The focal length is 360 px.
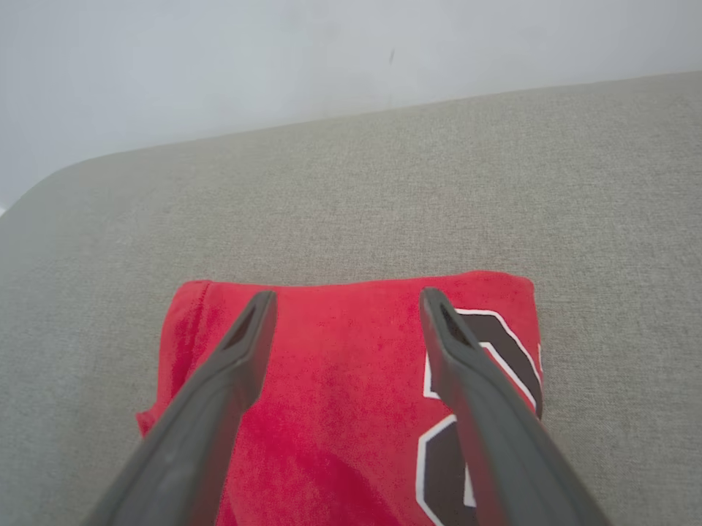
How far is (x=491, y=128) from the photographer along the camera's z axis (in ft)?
1.065

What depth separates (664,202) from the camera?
0.739 ft

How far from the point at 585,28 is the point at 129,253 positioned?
0.568 meters

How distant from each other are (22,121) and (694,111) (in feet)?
3.298

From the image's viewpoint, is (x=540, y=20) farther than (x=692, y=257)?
Yes

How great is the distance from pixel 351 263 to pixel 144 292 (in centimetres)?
16.6

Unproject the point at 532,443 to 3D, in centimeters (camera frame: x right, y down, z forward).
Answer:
(3.2, 3.2, 6.0)

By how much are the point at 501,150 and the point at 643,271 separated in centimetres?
14.7

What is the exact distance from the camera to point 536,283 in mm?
209

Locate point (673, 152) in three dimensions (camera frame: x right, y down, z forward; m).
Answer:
(0.233, -0.080, 0.254)

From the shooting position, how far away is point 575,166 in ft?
0.868

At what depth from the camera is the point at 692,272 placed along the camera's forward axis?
0.628 feet

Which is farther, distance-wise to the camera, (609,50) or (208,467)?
(609,50)

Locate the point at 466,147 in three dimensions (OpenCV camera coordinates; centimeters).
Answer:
(9.8, -9.8, 31.1)

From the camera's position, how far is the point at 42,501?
208 millimetres

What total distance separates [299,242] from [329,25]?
37.1 cm

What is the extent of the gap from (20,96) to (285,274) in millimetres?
743

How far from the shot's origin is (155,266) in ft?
0.982

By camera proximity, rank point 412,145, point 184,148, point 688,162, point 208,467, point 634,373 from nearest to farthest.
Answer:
point 208,467, point 634,373, point 688,162, point 412,145, point 184,148

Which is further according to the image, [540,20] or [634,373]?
[540,20]

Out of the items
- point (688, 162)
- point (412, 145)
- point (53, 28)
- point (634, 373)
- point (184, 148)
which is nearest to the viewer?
point (634, 373)

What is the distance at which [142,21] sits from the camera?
530 mm

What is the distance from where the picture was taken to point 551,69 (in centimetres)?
48.3
